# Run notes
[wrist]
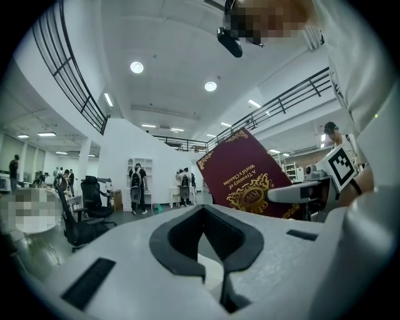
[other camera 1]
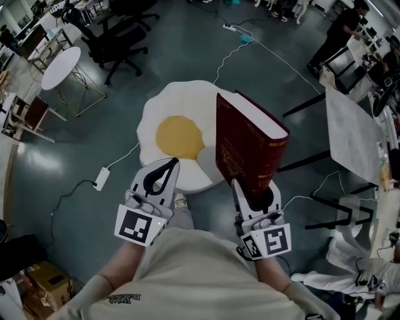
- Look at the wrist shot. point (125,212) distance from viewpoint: 7 feet
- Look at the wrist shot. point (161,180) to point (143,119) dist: 20 feet
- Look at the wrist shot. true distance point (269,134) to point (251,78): 10 feet
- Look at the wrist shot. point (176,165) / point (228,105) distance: 16 feet
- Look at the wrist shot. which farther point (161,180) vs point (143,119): point (143,119)
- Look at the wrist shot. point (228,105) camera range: 18 feet
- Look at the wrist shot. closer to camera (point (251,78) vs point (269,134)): point (269,134)
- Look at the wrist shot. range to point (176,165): 13 feet
